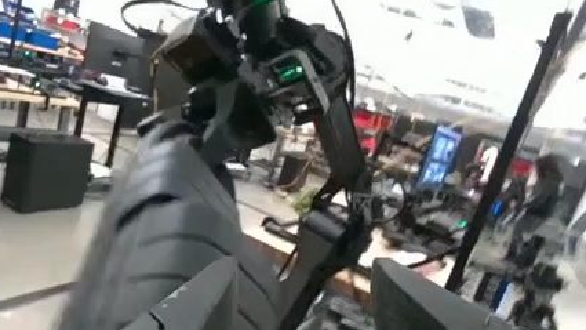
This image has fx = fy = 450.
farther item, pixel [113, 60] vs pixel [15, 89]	pixel [113, 60]
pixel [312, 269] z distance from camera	0.59 m
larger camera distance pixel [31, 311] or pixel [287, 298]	pixel [31, 311]
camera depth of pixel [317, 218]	0.59 m
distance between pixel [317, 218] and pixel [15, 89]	3.46 m
